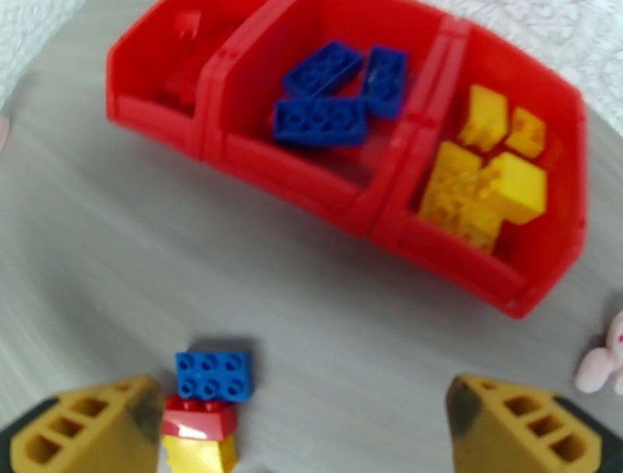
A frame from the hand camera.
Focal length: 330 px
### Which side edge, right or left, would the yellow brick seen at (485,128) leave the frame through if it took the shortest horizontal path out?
right

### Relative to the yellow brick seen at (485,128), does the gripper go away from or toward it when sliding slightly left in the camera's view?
away from

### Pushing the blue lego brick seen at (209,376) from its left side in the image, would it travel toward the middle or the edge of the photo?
the middle

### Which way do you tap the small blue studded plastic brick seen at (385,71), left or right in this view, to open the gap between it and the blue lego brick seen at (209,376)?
right

